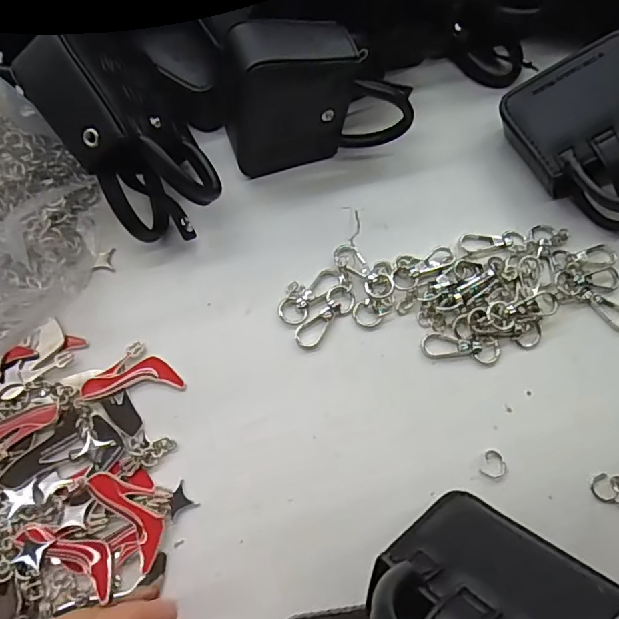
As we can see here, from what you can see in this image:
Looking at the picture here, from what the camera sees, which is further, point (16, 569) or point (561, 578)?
point (16, 569)

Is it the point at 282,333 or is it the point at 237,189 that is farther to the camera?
the point at 237,189

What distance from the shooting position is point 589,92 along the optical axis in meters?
0.285

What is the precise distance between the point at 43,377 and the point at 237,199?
13.9cm

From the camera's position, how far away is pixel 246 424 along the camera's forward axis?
255 millimetres

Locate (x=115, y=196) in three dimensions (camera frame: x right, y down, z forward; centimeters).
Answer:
(-9.6, -5.6, 26.0)

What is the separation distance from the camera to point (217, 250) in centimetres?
29.0

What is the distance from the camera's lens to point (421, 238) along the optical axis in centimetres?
29.8

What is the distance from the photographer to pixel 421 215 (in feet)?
1.003

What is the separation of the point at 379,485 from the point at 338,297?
0.097 meters

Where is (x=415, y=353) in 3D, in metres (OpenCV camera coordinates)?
(0.055, 0.023, 0.271)

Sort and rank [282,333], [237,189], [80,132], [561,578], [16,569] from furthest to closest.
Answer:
[237,189]
[282,333]
[80,132]
[16,569]
[561,578]

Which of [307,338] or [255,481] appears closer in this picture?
[255,481]

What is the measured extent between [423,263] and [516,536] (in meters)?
0.142

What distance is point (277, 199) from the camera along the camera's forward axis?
30.6cm

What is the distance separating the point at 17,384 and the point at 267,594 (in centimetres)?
15.0

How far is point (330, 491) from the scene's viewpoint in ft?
0.796

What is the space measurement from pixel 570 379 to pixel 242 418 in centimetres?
16.8

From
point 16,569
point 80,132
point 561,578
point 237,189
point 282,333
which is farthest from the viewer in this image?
point 237,189

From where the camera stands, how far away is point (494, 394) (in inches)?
10.42

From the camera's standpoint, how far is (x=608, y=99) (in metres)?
0.281

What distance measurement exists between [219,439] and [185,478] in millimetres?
23

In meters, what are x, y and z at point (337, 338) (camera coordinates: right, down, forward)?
(0.014, 0.015, 0.273)
